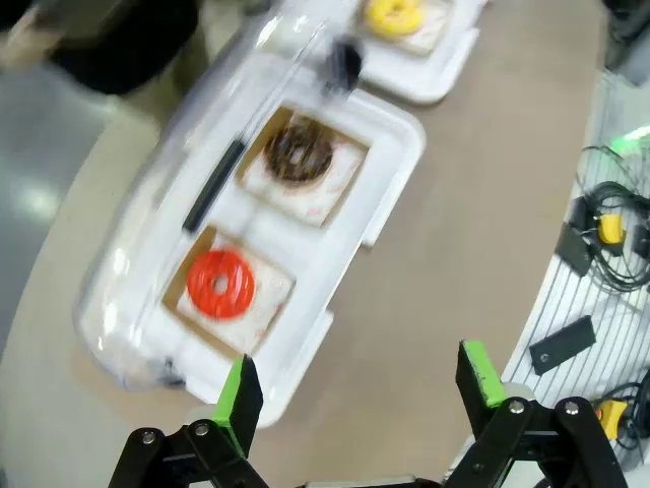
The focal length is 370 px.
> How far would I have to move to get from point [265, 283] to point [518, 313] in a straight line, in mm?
It's about 350mm.
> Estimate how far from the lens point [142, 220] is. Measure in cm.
Its depth is about 34.6cm.
